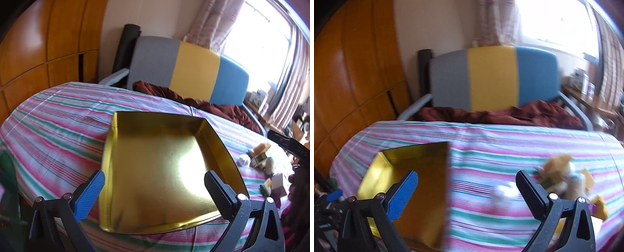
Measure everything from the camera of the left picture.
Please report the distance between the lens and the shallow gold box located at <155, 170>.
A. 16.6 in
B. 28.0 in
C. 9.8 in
C. 9.8 in
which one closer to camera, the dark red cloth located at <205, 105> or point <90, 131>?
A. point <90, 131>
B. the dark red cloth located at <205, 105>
A. point <90, 131>
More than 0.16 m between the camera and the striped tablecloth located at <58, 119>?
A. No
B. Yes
B. Yes
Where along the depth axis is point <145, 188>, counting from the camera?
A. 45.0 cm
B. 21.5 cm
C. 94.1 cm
B. 21.5 cm
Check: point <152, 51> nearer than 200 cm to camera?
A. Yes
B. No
A. Yes
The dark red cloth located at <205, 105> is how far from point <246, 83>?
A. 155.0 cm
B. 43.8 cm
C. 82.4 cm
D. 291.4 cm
C. 82.4 cm
